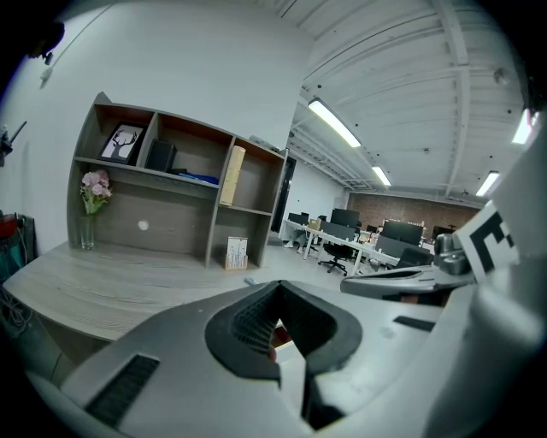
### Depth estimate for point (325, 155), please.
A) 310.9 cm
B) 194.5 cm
A

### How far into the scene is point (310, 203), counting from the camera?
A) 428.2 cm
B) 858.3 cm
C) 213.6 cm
A

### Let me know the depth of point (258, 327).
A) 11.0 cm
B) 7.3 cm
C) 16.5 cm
B

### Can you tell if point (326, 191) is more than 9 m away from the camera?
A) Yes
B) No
B

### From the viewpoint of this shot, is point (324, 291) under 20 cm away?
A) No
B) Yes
B

